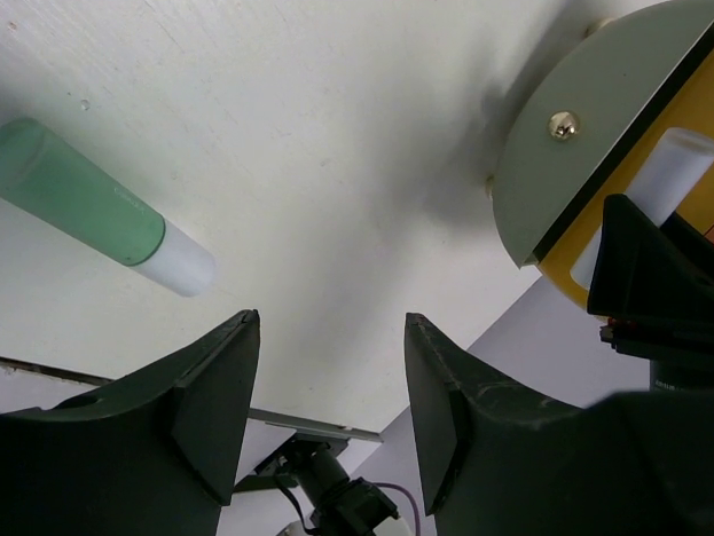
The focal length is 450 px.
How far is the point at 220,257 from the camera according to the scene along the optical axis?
28.5 cm

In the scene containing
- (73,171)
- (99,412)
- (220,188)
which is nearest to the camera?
(99,412)

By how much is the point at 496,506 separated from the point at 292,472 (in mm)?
612

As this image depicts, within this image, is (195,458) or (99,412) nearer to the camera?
(99,412)

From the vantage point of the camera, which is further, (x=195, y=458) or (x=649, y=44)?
(x=649, y=44)

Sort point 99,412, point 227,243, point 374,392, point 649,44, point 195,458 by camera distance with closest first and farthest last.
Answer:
point 99,412
point 195,458
point 227,243
point 649,44
point 374,392

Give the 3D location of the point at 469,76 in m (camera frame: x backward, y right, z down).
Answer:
(-0.327, 0.081, -0.139)

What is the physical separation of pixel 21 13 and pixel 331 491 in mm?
580

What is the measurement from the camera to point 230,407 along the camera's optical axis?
11.3cm

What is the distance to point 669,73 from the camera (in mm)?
299

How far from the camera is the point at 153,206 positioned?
0.231 meters

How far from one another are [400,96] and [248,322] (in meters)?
0.215

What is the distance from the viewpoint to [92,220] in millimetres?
183

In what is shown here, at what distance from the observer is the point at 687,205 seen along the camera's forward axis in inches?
13.18

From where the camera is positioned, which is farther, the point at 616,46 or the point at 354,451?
the point at 354,451

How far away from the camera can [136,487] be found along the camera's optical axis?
0.212 ft

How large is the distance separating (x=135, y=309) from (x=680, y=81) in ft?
1.332

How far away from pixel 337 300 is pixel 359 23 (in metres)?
0.240

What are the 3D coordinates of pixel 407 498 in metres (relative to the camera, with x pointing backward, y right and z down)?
(-0.847, 0.096, 0.438)

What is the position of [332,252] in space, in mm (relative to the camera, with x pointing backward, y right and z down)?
(-361, -19, -12)

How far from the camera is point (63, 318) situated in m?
0.240

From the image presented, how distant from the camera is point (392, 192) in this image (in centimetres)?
36.0

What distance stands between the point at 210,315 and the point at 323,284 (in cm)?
10.3
